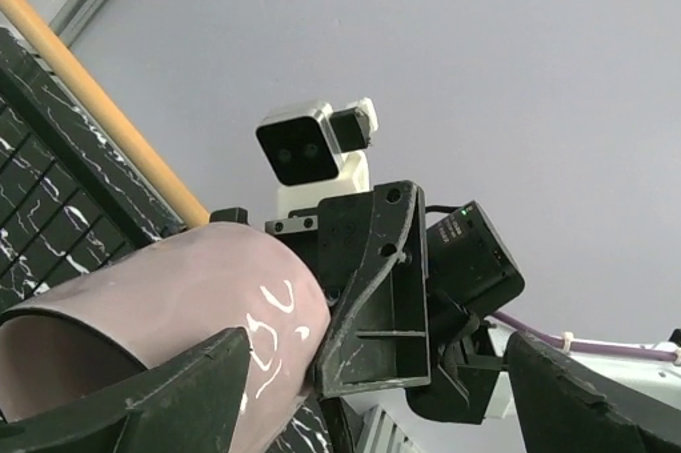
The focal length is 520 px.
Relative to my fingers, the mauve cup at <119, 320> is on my left.
